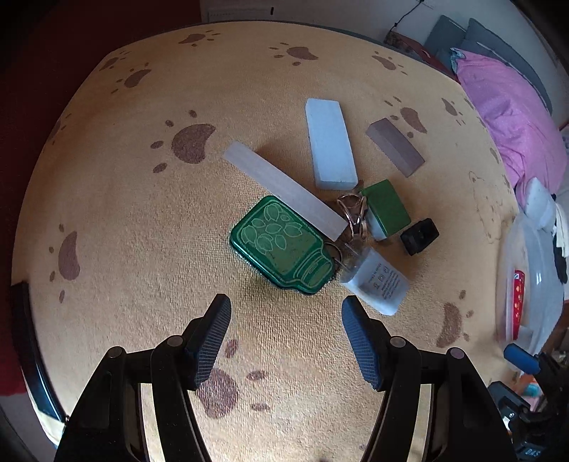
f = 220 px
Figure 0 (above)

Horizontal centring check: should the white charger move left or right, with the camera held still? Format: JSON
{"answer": "left"}
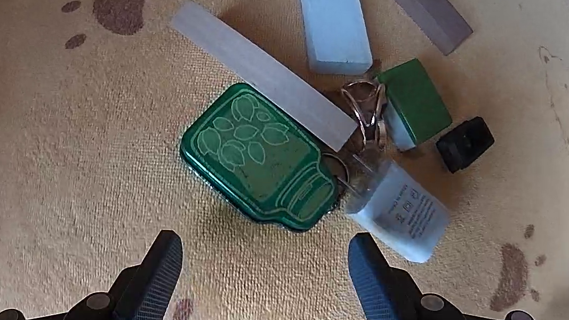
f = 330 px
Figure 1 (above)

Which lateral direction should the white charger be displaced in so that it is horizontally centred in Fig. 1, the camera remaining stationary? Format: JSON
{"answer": "left"}
